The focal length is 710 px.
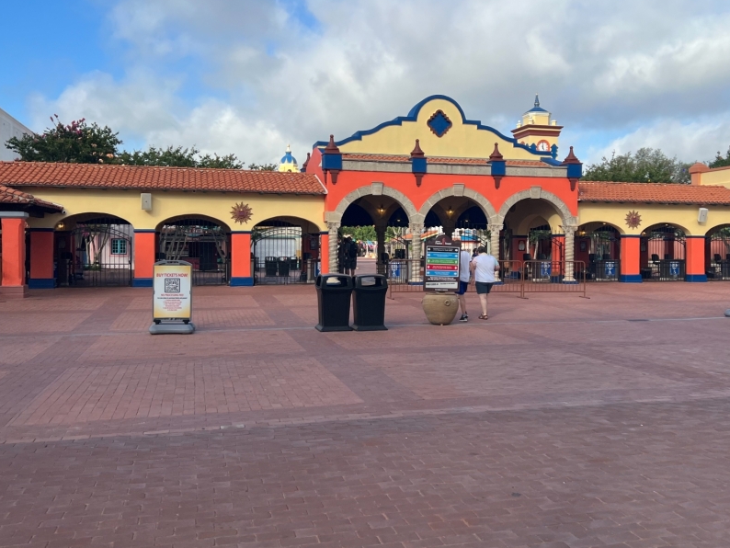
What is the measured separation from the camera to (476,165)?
2883cm

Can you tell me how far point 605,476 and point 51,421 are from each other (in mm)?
5321

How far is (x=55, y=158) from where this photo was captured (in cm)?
3738

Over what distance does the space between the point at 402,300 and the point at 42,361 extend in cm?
1228

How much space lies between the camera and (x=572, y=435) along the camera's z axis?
22.1 ft

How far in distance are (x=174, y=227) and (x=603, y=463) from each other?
2803 cm

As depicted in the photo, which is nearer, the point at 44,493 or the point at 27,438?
the point at 44,493

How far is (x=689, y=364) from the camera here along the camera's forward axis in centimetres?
1038

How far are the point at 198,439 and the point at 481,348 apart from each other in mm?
6377

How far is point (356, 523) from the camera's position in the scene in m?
4.73

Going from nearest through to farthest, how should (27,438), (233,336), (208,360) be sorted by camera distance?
(27,438) < (208,360) < (233,336)

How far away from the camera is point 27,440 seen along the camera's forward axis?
21.7 feet

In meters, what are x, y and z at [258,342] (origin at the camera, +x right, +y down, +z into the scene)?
(-1.87, 1.20, 12.62)

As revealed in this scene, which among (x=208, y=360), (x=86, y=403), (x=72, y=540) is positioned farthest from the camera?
(x=208, y=360)

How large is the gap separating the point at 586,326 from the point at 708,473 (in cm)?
947

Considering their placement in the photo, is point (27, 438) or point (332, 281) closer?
point (27, 438)

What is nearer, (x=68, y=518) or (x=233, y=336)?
(x=68, y=518)

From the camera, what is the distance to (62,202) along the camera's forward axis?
2578 cm

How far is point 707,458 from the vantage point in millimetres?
6022

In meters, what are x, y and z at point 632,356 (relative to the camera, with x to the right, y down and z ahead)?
(4.21, 1.30, 11.11)

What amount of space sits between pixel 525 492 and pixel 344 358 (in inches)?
235

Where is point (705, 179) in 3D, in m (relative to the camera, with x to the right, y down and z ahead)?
(18.09, -5.00, 37.06)

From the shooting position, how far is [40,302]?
67.0ft
